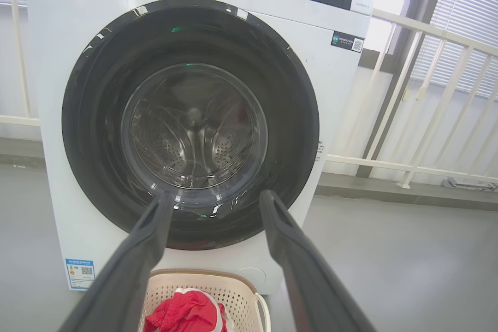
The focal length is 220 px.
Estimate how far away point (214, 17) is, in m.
0.348
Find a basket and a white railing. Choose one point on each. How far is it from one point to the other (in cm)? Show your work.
Basket: pixel (233, 292), depth ~ 59.3 cm
White railing: pixel (411, 167), depth ~ 161.1 cm
Offset in the image plane ~ 143.2 cm
Depth offset = 161.1 - 59.3 = 101.8 cm
Distance = sqrt(offset in the image plane**2 + depth offset**2) = sqrt(143.2**2 + 101.8**2) = 175.7 cm
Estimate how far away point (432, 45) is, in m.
1.264
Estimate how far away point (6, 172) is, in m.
1.228
